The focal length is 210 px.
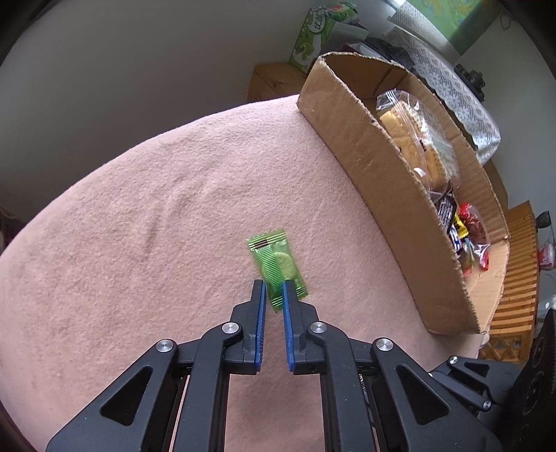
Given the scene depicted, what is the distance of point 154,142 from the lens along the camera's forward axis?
0.444ft

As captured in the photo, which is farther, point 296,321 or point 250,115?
point 250,115

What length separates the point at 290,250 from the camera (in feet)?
0.44

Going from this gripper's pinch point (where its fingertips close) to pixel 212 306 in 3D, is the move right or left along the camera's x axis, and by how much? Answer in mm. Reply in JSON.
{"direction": "left", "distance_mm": 36}

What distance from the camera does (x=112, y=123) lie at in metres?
0.42

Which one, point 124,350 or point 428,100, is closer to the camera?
point 124,350

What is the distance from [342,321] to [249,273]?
0.07 m

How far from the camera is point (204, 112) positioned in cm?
64.2

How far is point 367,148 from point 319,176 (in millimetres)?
46

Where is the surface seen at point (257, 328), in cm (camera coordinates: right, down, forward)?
(-0.7, 4.1, 8.4)

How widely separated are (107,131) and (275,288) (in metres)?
0.65

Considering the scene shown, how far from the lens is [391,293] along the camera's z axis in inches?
5.86

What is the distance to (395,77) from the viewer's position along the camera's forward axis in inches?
7.18

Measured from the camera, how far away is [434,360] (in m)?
0.14

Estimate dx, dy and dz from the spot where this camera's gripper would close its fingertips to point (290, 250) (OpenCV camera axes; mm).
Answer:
(11, -22, 5)

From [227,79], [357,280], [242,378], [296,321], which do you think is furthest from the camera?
[227,79]

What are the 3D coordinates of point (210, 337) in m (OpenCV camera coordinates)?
(-0.024, 0.040, 0.072)

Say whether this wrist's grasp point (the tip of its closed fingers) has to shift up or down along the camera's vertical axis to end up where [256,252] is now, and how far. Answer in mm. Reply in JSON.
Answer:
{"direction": "up", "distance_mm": 22}

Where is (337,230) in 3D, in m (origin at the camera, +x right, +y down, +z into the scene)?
(0.047, -0.001, 0.151)

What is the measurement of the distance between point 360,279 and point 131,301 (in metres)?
0.16

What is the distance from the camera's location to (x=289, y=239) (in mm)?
141

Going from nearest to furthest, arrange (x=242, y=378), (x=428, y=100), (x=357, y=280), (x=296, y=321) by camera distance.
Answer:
(x=296, y=321) → (x=242, y=378) → (x=357, y=280) → (x=428, y=100)

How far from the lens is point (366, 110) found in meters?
0.11

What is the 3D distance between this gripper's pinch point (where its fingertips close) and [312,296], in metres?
0.03

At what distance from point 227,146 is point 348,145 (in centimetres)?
9.0

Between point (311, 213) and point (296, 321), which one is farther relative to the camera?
point (311, 213)

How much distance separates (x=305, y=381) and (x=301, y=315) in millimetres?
69
